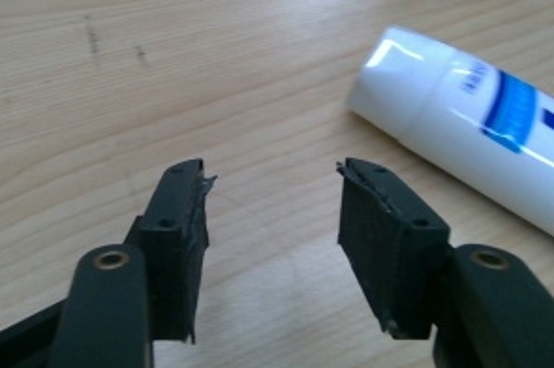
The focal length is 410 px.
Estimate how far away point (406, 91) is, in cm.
14.2
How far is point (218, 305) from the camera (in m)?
0.136
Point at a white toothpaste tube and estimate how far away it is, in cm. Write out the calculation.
Pixel: (530, 153)
Edges: (483, 191), (541, 95)
Size in the image = sqrt((541 - 483)**2 + (191 - 95)**2) = 112 px
Real size ~ 3.7 cm
Distance = focal length * real size / size in the image = 410 * 3.7 / 112 = 13.5 cm
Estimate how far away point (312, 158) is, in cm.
16.5
